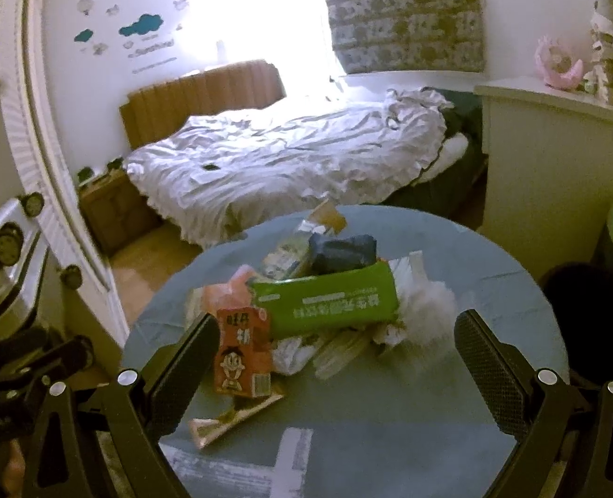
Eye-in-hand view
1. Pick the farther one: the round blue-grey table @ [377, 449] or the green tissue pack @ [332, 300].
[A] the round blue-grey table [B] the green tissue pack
B
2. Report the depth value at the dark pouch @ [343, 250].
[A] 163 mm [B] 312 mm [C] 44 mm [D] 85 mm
B
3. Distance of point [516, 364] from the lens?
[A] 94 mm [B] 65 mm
B
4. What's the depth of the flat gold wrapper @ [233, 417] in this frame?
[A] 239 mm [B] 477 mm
A
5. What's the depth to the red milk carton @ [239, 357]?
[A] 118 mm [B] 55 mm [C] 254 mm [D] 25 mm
C
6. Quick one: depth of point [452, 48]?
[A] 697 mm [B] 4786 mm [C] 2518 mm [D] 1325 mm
D
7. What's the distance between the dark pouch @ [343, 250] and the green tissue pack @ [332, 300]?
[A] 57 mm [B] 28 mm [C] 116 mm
A
